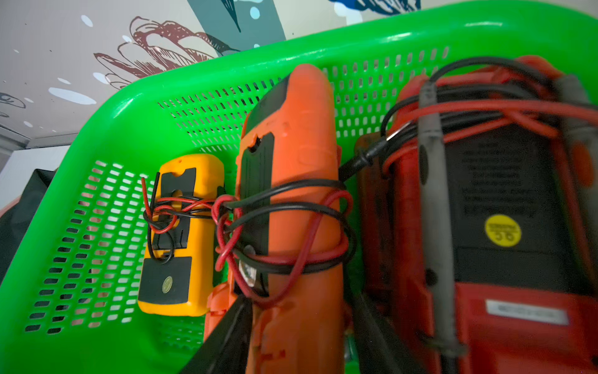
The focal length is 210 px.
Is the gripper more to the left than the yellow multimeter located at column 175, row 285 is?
no
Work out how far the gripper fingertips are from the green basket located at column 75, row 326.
20.1cm
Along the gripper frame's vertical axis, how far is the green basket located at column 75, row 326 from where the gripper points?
8.1cm down
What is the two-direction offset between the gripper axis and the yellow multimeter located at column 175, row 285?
10.6cm to the left, 6.0cm down
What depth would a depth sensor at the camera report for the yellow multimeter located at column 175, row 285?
17.5cm
